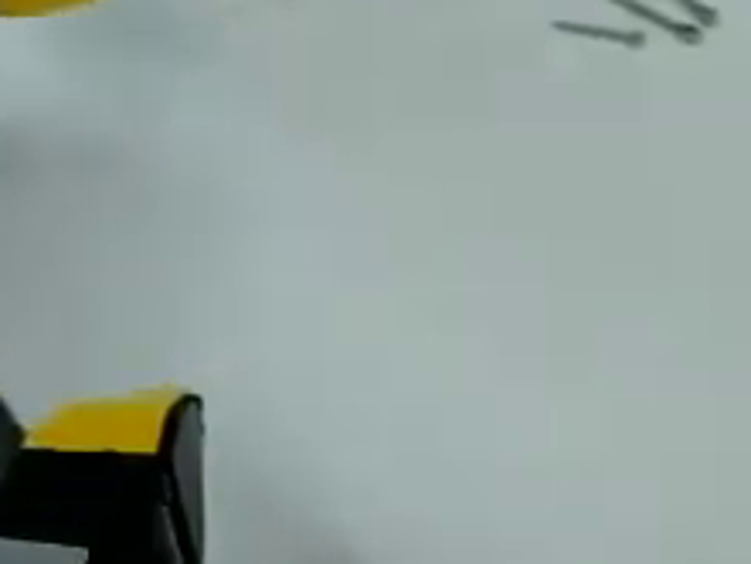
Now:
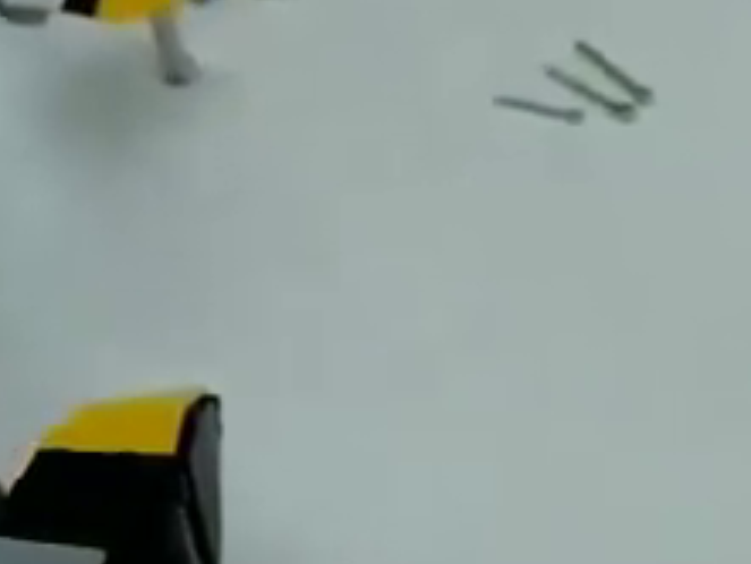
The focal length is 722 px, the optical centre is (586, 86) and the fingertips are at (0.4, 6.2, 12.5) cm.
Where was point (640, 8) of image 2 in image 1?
out of view
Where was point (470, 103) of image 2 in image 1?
[523, 34]
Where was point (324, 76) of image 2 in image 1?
[372, 11]
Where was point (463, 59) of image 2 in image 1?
out of view
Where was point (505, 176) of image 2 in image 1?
[562, 105]
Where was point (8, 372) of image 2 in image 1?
[50, 341]
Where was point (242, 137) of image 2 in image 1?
[289, 81]
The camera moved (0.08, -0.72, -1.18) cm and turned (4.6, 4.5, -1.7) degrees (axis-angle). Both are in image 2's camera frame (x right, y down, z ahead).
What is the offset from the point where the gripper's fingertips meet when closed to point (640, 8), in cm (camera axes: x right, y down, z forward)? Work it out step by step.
In image 1: out of view, so can't triangulate
Depth ≈ 37.4 cm
Right of the camera = (x − centre x) × depth / focal length = (640 − 586) × 37.4 / 722 = 2.8 cm
Down from the camera = (y − centre y) × depth / focal length = (8 − 86) × 37.4 / 722 = -4.0 cm
Offset = (right, down, depth) − fingertips = (2.8, -4.0, 37.4) − (0.4, 6.2, 12.5) = (2.4, -10.2, 24.9) cm
Between the fingers? no
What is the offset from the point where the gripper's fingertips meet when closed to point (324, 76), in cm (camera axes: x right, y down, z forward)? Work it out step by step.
In image 1: (372, 11)
Lens distortion: too large to triangulate
Depth ≈ 34.0 cm
Right of the camera ≈ -12.9 cm
Down from the camera ≈ -0.5 cm
Offset = (right, down, depth) − fingertips = (-12.9, -0.5, 34.0) − (0.4, 6.2, 12.5) = (-13.3, -6.7, 21.5) cm
Between the fingers? no
